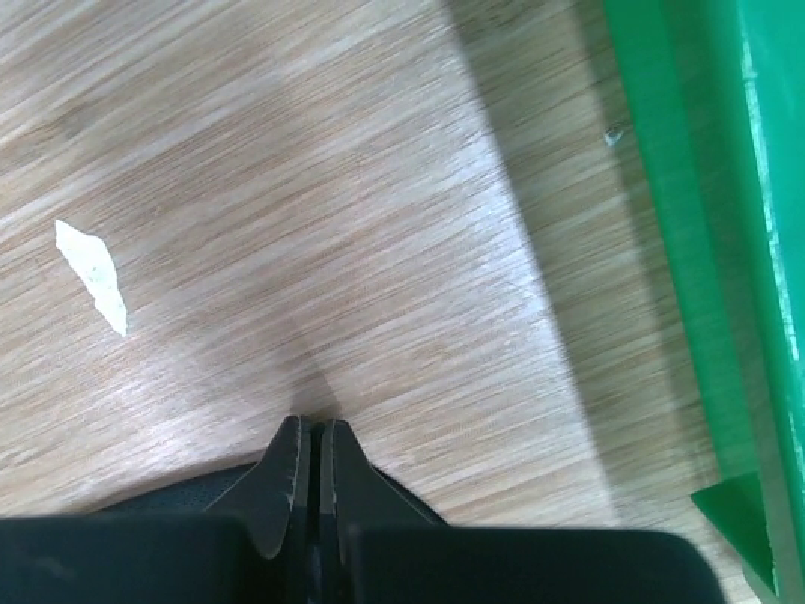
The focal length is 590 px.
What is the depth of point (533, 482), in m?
0.157
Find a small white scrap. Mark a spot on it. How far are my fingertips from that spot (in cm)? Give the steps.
Where the fingertips would meet: pixel (317, 432), depth ≈ 14.9 cm
Small white scrap: pixel (94, 274), depth ≈ 13.6 cm
Ahead = object depth − fingertip depth = 13.6 − 14.9 = -1.3 cm
Right of the fingertips ≈ -5.2 cm
Down from the fingertips ≈ -3.8 cm
Distance = √(ahead² + right² + down²) = √((-1.3)² + (-5.2)² + (-3.8)²) = 6.6 cm
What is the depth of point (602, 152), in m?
0.123
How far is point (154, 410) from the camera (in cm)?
15.1
